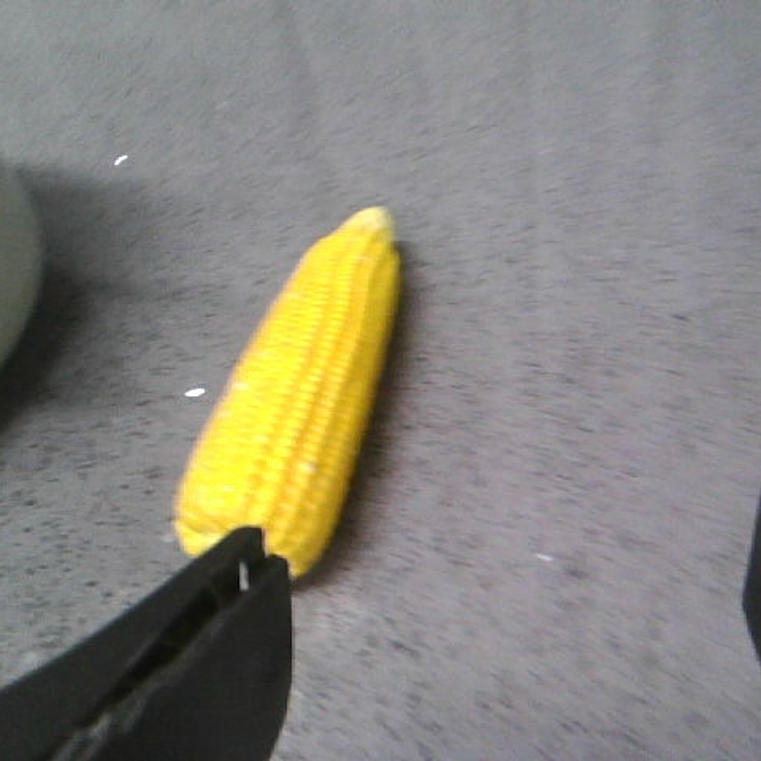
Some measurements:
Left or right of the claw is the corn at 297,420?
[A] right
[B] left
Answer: [B]
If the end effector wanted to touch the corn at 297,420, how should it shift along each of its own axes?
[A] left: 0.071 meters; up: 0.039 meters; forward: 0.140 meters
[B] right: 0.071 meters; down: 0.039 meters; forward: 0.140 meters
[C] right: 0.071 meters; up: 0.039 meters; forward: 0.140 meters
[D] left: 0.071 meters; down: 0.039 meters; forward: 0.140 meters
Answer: [D]
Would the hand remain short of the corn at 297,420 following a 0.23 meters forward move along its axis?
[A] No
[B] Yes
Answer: [A]
